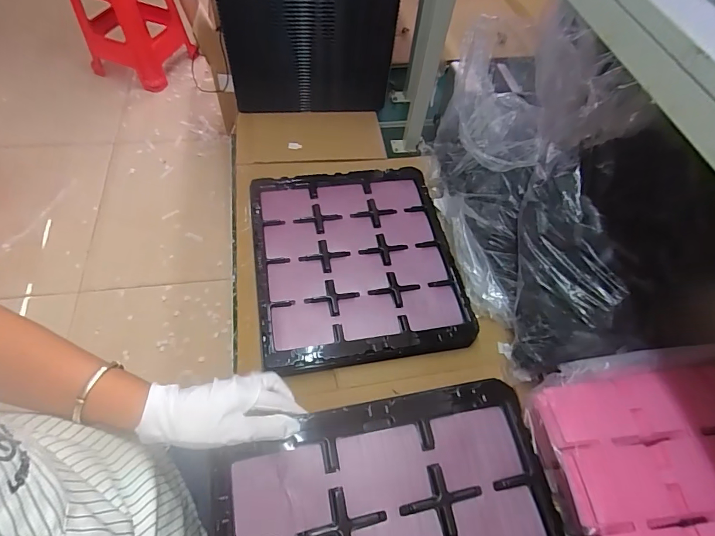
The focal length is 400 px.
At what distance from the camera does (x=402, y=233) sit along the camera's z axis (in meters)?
0.721

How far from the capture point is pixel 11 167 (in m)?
1.669

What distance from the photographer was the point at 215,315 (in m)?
1.409

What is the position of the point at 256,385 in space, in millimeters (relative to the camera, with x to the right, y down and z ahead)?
(-106, 124, 419)

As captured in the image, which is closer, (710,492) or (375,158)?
(710,492)

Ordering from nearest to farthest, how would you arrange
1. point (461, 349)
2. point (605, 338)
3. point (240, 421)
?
point (240, 421)
point (605, 338)
point (461, 349)

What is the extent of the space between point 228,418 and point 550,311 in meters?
0.429

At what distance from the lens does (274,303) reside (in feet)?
2.057

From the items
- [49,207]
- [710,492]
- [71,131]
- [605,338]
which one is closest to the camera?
[710,492]

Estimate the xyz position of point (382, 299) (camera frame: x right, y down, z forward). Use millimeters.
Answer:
(40, 52, 653)

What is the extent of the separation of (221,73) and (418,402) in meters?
1.625

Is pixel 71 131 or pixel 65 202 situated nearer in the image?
pixel 65 202

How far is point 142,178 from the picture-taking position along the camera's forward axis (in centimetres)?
172.2

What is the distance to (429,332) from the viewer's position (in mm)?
621

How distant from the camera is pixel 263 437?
38.2cm

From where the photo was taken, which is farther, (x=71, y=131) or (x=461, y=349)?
(x=71, y=131)

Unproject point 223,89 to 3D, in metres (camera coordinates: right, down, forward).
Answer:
(-0.556, -0.745, 1.659)

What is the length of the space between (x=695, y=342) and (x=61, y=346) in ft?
2.281

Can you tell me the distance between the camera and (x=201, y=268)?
150.6 cm

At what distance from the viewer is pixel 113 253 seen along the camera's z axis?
1.522 m

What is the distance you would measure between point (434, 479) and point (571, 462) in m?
0.172

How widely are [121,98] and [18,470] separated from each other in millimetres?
2173

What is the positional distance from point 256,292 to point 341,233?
0.180m
